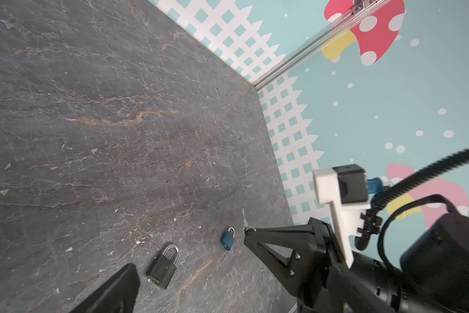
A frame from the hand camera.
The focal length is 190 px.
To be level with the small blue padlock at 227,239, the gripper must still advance 21.2 centimetres.
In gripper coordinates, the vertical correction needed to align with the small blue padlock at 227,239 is 19.8 centimetres down.
